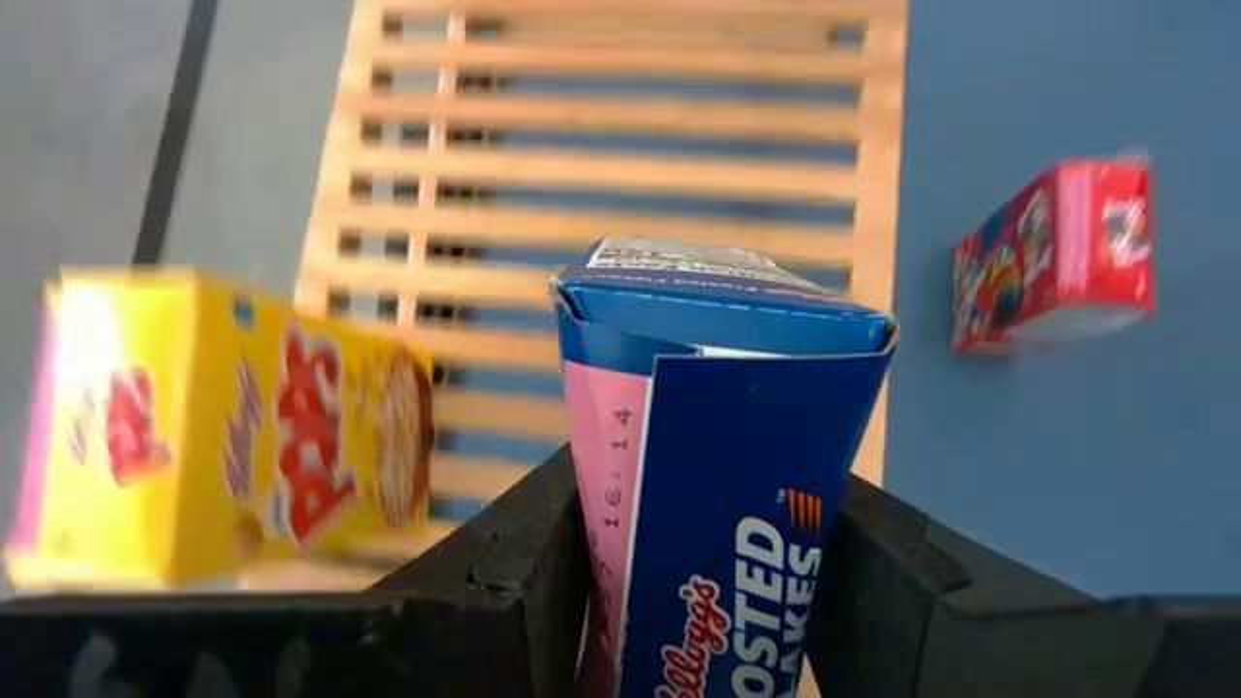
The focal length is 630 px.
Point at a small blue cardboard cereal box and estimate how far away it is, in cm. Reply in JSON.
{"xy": [722, 508], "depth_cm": 6.9}
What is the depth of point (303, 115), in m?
1.44
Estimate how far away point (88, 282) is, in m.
0.14
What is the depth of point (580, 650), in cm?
8.5
